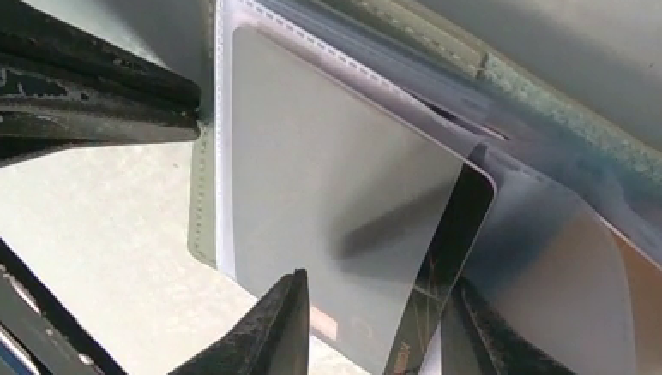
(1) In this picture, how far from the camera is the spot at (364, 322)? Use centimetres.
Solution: 16.7 cm
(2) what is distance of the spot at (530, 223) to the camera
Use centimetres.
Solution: 12.8 cm
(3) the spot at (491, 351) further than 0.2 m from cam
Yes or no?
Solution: no
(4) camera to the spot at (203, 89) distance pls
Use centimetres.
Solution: 16.7 cm
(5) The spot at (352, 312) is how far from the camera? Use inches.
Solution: 6.6 in
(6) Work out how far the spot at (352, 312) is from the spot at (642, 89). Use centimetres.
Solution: 8.2 cm
